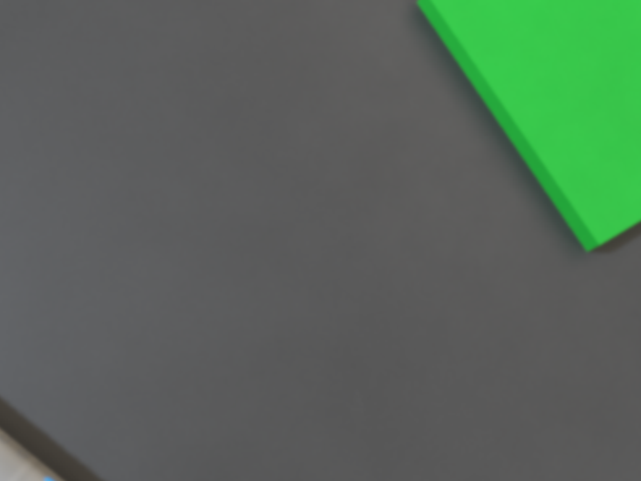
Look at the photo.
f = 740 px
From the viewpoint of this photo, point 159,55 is 14.1 centimetres away.
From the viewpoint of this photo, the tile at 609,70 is 15.9 centimetres away.
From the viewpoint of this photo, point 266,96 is 14.3 centimetres away.
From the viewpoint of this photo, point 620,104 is 15.7 centimetres away.
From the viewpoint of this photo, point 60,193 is 12.8 centimetres away.
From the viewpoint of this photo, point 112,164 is 13.2 centimetres away.
